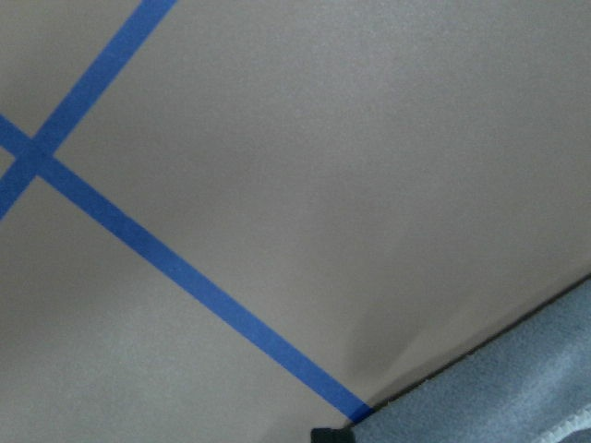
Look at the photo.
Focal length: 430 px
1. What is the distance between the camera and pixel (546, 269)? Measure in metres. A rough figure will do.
0.19
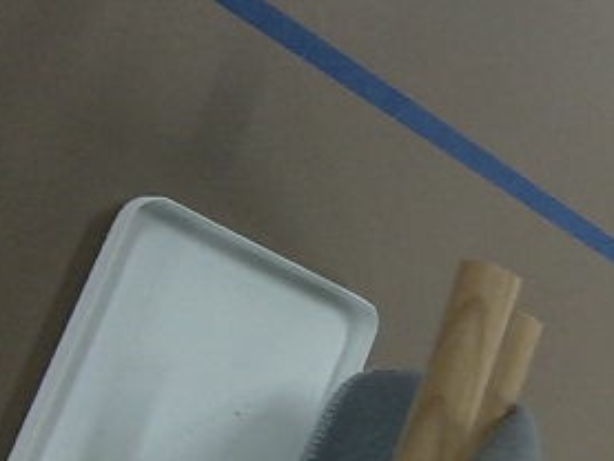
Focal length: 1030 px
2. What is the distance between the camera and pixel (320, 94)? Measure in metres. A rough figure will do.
0.37
